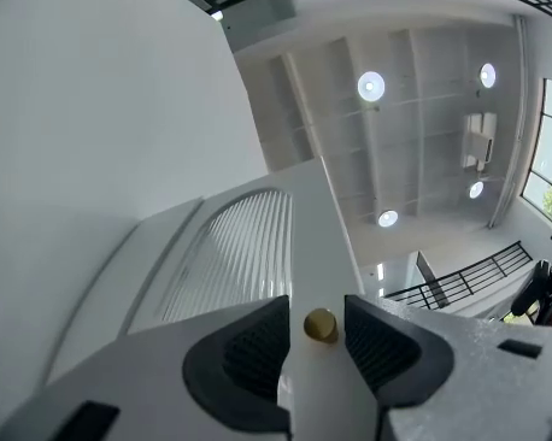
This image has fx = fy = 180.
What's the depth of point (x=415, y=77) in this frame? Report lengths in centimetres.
It's 262.8 cm away.
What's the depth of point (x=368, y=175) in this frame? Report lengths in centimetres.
It's 445.1 cm away.
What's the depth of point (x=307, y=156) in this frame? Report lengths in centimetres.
It's 446.4 cm away.
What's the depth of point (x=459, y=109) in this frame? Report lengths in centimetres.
It's 261.9 cm away.
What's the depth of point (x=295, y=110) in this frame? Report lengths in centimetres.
It's 381.9 cm away.
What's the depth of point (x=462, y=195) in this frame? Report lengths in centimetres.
It's 393.8 cm away.
